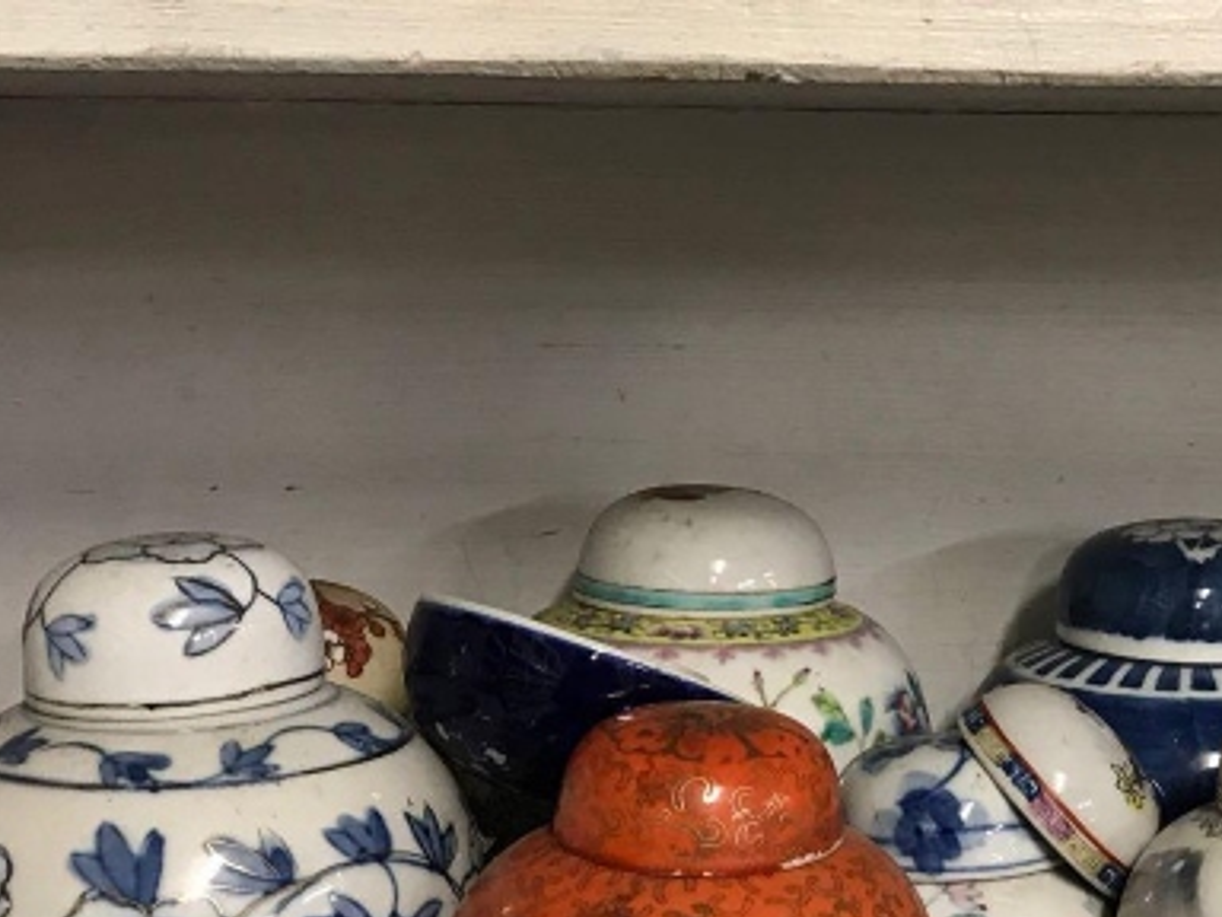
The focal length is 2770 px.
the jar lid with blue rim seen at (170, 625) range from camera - 69.3 cm
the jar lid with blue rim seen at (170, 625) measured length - 7.5 cm
